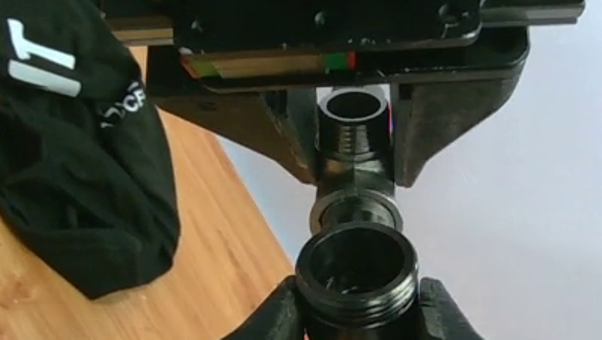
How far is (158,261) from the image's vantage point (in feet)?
1.684

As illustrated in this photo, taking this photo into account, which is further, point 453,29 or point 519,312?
point 519,312

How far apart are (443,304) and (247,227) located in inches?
24.72

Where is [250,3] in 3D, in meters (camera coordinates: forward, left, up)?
(0.108, 0.008, 0.027)

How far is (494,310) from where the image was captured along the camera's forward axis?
2.473 feet

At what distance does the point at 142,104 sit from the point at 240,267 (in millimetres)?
212

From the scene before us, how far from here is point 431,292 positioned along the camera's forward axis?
128 mm

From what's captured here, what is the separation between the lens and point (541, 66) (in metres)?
0.722

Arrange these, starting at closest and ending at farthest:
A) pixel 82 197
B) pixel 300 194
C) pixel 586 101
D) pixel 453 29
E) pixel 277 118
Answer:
pixel 453 29
pixel 277 118
pixel 82 197
pixel 586 101
pixel 300 194

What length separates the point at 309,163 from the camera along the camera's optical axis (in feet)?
0.559

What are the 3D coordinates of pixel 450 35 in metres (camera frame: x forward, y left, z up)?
(0.103, -0.024, 0.022)

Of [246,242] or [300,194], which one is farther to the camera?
[300,194]

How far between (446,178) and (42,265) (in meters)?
0.469

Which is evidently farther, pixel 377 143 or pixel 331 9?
pixel 377 143

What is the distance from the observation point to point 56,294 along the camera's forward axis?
1.413ft

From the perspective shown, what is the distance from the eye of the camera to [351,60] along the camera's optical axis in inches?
4.36

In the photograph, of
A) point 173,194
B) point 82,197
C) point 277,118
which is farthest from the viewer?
point 173,194

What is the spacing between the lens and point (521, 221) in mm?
739

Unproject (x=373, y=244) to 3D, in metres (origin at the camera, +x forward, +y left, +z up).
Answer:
(0.139, -0.016, -0.016)

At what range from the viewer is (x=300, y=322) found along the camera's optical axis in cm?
12.3

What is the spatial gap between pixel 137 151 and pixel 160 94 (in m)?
0.407

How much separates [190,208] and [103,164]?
17.1 centimetres

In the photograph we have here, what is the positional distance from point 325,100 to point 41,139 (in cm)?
32.2
